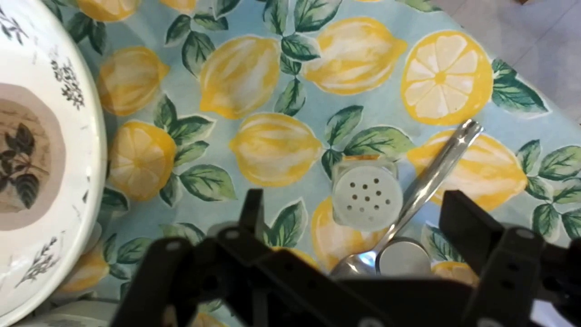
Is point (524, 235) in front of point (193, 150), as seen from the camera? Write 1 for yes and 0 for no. 1
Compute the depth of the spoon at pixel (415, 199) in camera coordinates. 0.282 metres.
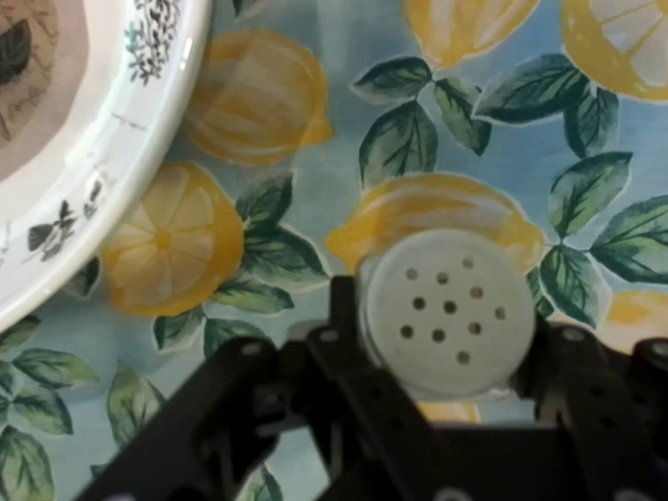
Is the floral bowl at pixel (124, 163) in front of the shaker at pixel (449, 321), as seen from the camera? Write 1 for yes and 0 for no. 0
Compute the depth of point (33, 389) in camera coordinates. 0.260 metres.
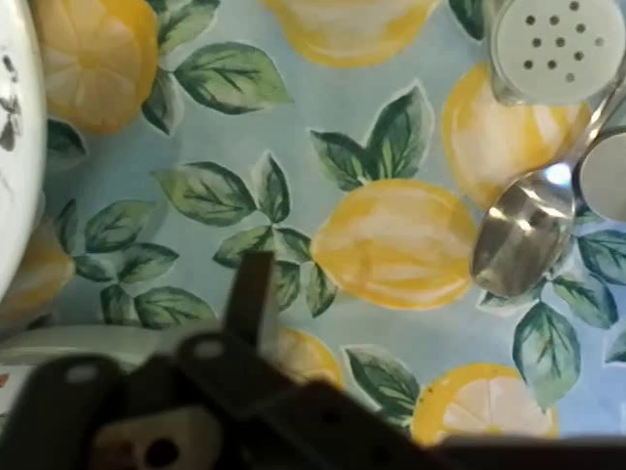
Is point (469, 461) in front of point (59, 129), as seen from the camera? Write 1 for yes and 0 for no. 1
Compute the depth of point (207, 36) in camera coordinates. 0.342 metres.
